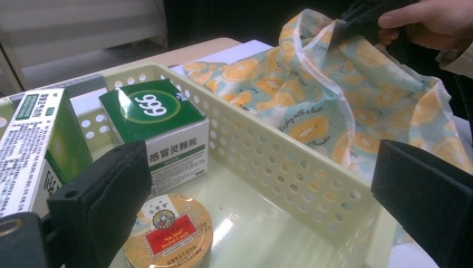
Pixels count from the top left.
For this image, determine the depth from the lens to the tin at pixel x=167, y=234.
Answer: The depth of the tin at pixel x=167, y=234 is 19.2 cm.
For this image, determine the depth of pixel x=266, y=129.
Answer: The depth of pixel x=266, y=129 is 22.1 cm.
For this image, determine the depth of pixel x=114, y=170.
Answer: The depth of pixel x=114, y=170 is 7.0 cm.
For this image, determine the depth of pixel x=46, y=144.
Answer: The depth of pixel x=46, y=144 is 15.9 cm.
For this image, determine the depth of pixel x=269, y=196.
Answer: The depth of pixel x=269, y=196 is 25.6 cm.
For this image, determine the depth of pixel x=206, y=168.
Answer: The depth of pixel x=206, y=168 is 27.1 cm.
